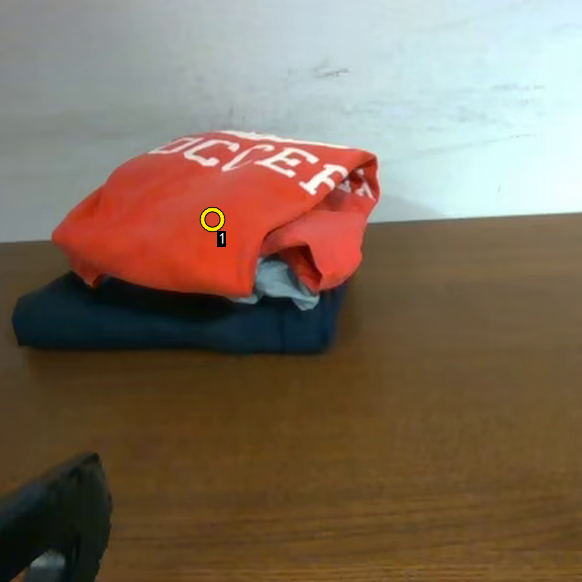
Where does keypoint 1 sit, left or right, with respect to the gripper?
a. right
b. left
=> b
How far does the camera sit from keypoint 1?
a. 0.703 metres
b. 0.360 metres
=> b
